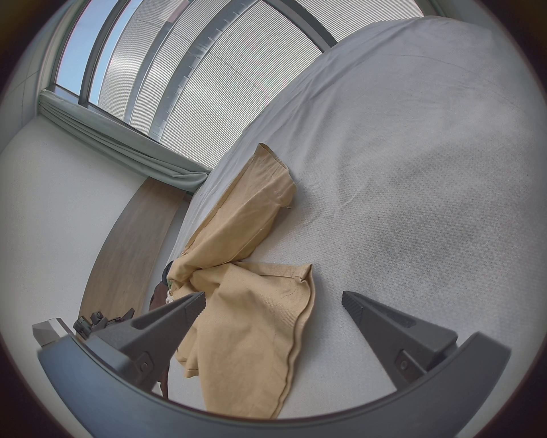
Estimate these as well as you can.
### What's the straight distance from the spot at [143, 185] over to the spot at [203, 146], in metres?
0.635 metres.

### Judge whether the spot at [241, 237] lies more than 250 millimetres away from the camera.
No.

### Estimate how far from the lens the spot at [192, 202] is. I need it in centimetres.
107.8 centimetres.

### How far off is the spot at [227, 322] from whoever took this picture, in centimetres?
13.0 centimetres.

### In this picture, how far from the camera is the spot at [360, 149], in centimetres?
12.0 centimetres.

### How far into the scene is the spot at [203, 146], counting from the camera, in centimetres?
108.0 centimetres.

